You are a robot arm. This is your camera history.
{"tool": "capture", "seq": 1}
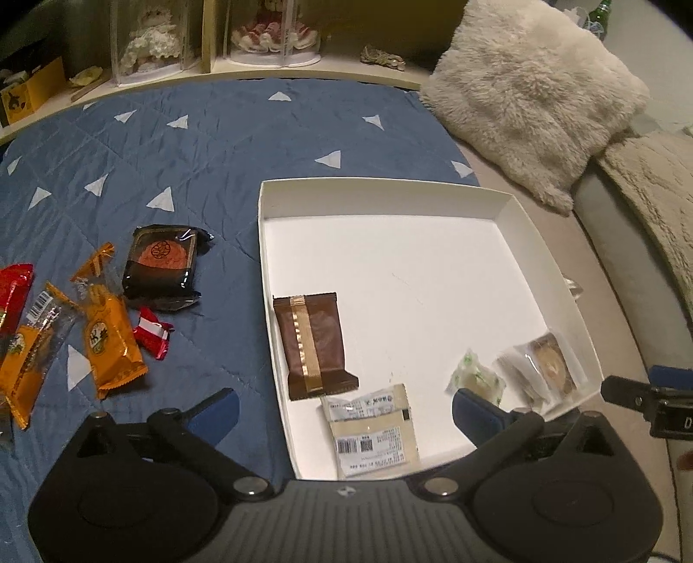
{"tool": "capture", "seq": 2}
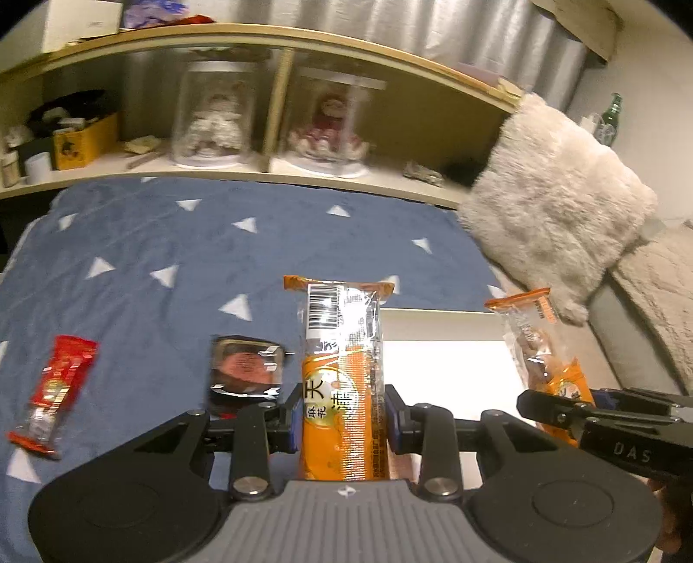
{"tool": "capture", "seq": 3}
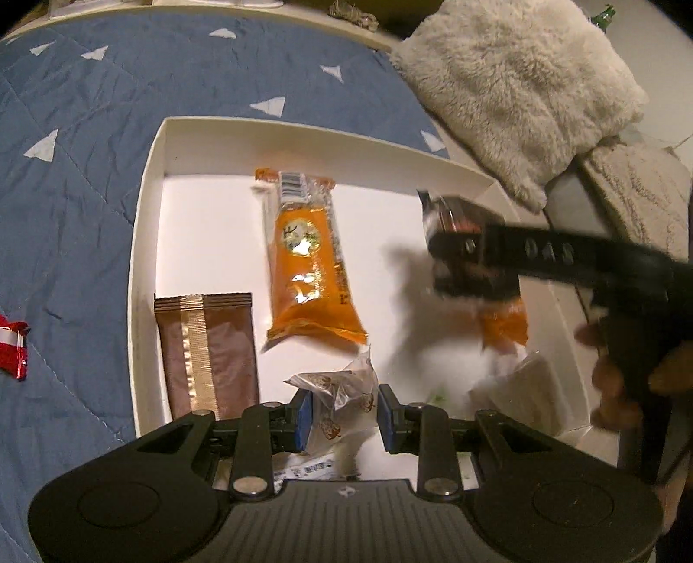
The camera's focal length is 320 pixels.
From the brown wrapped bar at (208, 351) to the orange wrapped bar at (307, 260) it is 7.4 cm.
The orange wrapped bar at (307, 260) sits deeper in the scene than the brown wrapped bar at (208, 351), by 2.7 cm.
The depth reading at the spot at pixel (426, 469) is 6.7 cm.
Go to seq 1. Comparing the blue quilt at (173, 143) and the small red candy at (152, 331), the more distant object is the blue quilt.
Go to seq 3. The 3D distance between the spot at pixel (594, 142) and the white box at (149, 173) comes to 59.3 cm.
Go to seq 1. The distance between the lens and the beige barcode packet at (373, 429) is 23.7 cm.
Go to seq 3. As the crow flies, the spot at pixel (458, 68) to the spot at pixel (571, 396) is 44.2 cm.
